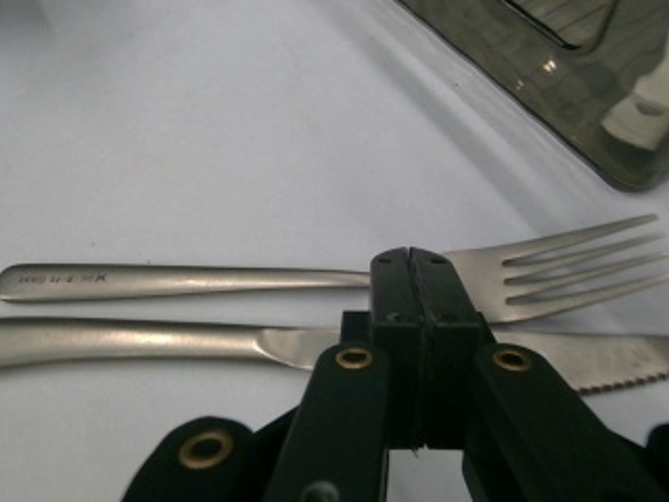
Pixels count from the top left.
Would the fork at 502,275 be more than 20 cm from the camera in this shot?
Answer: No.
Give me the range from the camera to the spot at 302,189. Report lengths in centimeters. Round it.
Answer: Approximately 15 cm.
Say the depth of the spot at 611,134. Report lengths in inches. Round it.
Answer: Approximately 5 in.
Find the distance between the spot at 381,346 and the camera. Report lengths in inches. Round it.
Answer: Approximately 3 in.
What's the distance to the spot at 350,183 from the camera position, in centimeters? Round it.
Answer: Approximately 15 cm.
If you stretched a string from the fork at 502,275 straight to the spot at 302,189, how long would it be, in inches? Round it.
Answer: Approximately 3 in.
